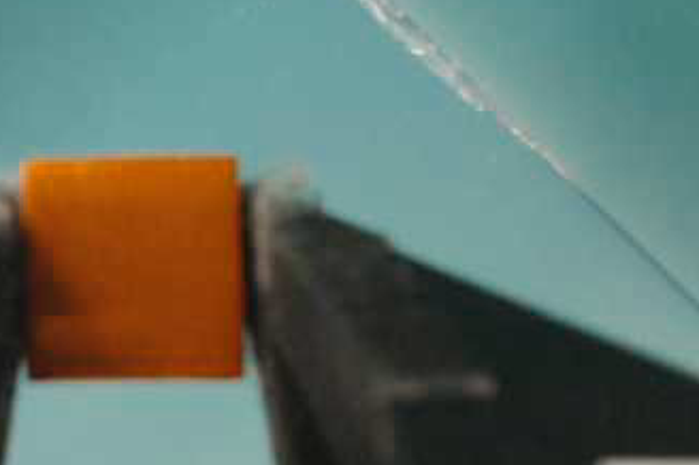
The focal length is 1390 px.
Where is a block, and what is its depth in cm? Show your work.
Location: (131, 265)
Edges: (131, 155), (136, 379)
Size in pixels = sqrt((136 - 131)**2 + (379 - 155)**2) = 224 px
True size ~ 2.3 cm
Depth = focal length * true size / size in pixels = 1390 * 2.3 / 224 = 14.3 cm
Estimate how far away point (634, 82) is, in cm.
29.5
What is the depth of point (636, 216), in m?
0.302
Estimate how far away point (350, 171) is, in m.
0.305
